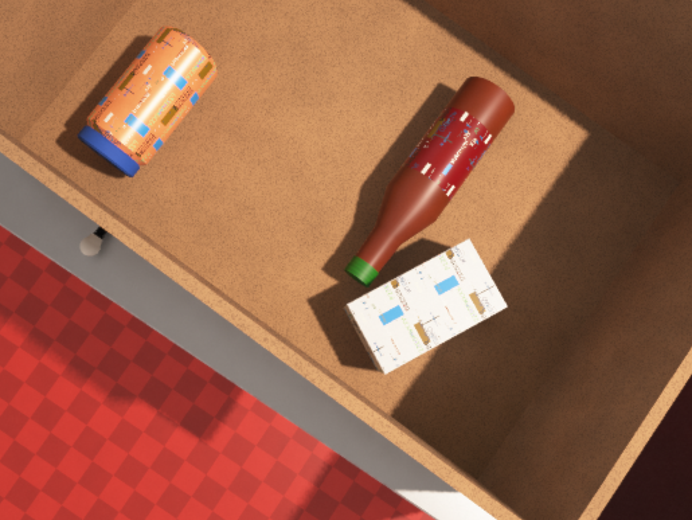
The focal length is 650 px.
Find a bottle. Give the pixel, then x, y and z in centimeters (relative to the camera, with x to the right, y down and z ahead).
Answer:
[433, 172], at (8.3, -8.3, 62.3)

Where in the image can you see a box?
(425,307)

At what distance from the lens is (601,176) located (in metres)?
0.694

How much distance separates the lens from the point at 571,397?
57.8 cm

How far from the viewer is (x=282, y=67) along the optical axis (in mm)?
691

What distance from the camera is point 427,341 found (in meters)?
0.600

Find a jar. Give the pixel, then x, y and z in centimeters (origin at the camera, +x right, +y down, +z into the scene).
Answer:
(149, 100), at (-18.5, -15.0, 61.0)

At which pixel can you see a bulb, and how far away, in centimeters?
(93, 242), 64.2 centimeters

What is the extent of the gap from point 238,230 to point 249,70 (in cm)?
17.2

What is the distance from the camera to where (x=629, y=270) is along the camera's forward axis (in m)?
0.658

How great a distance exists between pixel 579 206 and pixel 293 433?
915 mm

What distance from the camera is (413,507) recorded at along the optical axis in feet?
4.597

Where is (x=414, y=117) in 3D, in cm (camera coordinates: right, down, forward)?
(7.2, -15.1, 69.2)

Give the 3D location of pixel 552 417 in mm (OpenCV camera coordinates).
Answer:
(187, 142, 585)

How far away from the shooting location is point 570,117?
2.300ft

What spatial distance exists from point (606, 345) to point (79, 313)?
3.833ft

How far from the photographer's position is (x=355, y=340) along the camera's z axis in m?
0.658
